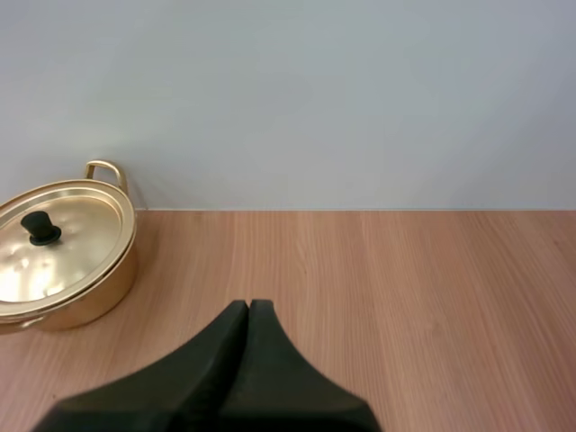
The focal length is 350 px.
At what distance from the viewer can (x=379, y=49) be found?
0.309m

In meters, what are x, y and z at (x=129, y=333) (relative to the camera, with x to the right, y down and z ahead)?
(-0.165, 0.117, 0.356)

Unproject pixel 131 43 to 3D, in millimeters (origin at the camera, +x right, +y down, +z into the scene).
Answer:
(-141, -157, 307)

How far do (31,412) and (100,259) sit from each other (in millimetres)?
144

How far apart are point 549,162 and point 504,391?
26.3cm

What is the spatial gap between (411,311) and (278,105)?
0.838 feet

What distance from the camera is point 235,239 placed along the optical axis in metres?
0.436

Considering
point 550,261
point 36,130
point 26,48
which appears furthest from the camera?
point 550,261

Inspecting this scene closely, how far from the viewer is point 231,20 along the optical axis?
29.2cm

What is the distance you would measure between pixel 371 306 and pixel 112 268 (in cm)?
26.2

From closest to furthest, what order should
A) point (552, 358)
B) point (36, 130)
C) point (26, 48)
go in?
point (26, 48) < point (552, 358) < point (36, 130)

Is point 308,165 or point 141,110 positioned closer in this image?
point 141,110

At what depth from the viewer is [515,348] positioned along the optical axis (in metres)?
0.339

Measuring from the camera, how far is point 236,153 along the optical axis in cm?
40.0

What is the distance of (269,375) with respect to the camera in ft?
0.215

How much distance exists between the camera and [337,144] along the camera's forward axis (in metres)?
0.389

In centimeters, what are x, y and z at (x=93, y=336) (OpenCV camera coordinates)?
(-20.2, 12.0, 35.4)

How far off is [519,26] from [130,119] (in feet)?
1.232

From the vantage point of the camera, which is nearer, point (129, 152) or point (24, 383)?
point (24, 383)

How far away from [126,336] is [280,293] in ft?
0.537

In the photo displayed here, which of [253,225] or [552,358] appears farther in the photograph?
[253,225]

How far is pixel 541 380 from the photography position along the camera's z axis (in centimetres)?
32.0

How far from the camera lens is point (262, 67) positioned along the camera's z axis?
323mm
